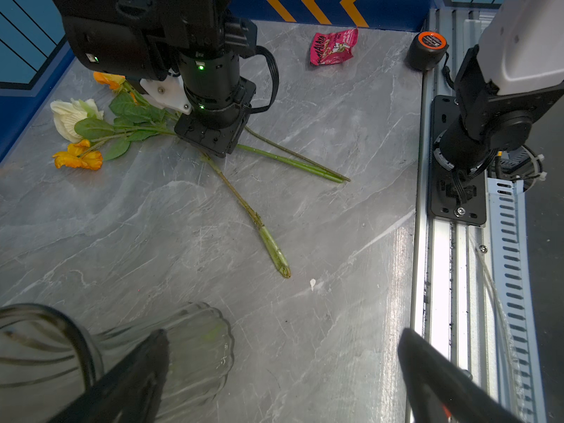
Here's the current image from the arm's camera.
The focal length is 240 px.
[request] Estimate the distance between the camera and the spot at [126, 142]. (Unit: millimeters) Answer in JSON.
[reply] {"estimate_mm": 411}
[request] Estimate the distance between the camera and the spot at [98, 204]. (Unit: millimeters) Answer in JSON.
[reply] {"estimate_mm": 384}
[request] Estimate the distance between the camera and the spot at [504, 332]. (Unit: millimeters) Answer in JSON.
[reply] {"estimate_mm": 275}
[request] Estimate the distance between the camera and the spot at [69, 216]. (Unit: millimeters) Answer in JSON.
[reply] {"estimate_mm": 382}
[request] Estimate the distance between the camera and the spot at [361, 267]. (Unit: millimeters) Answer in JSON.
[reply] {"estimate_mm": 315}
